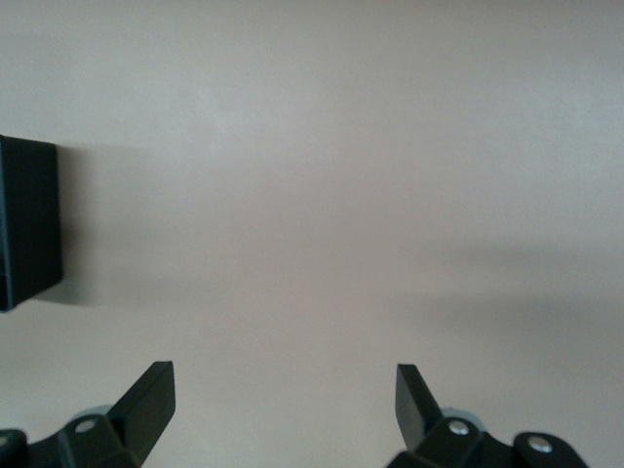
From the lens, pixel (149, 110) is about 0.54 metres away.
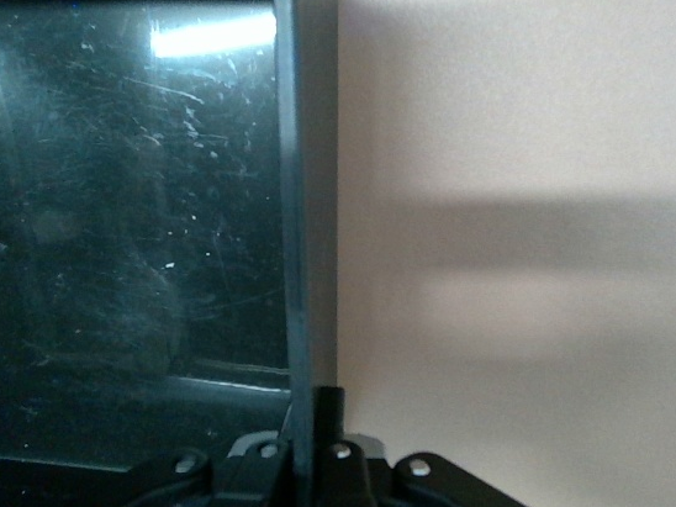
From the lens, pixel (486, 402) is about 0.21 metres away.
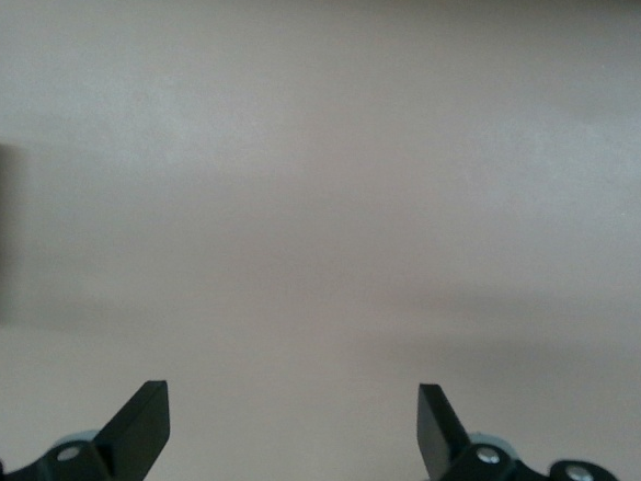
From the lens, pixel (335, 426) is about 0.59 metres away.
